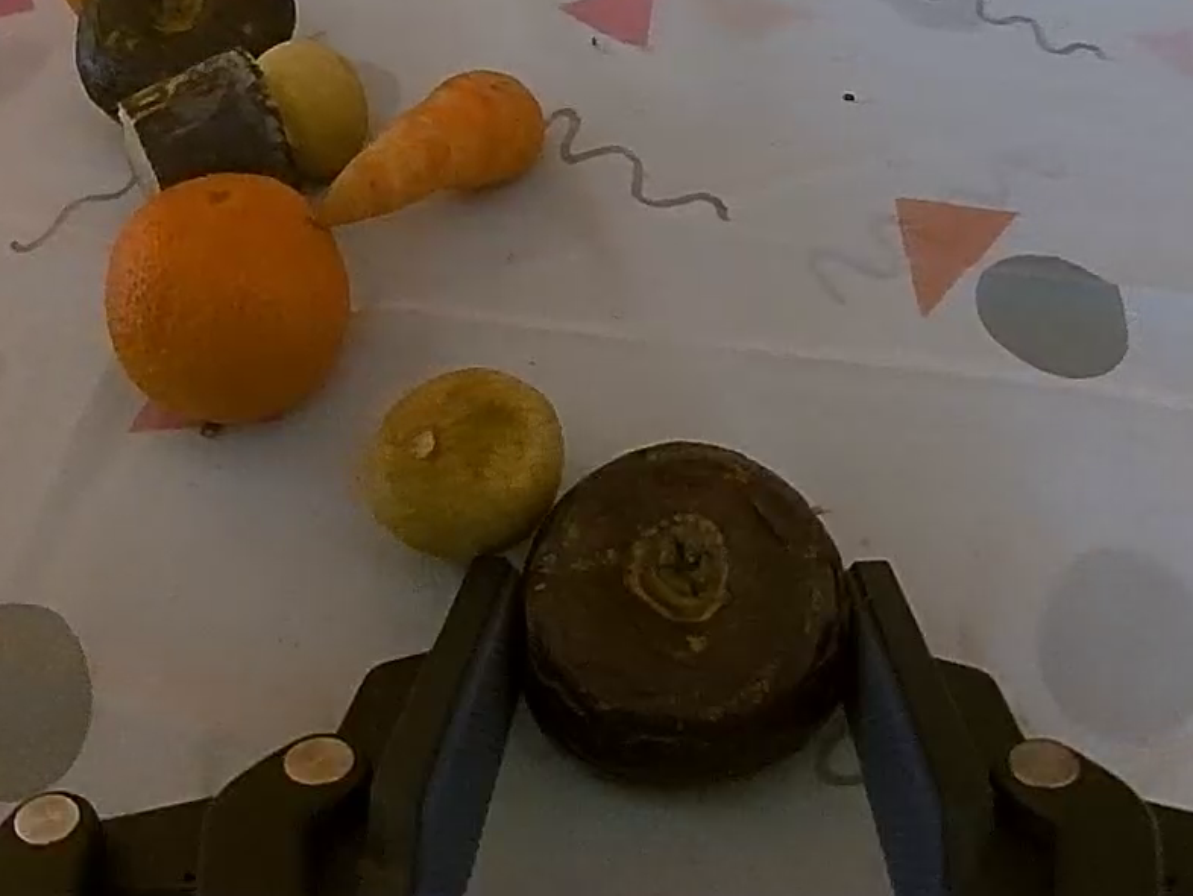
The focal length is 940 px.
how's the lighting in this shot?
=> It's fairly dim, with dull colours and a bit of a grainy look.
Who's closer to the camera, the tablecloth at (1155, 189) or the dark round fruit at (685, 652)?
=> dark round fruit
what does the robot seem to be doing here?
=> grasping a dark round vegetable or fruit
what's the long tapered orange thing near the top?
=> It looks like a carrot, with its pointed end toward the lower left.
